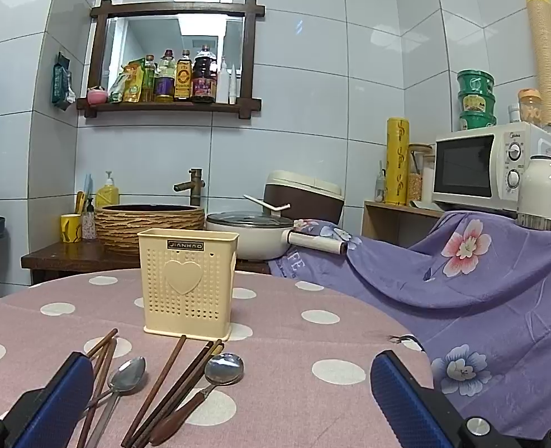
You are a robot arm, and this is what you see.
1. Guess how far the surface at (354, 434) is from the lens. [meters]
approximately 0.288 m
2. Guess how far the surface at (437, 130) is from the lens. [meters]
approximately 1.270 m
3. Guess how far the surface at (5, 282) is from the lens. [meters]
approximately 0.915 m
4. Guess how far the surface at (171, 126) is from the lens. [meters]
approximately 1.355 m
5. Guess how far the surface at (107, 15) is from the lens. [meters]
approximately 1.213 m
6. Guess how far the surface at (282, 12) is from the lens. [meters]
approximately 1.381 m
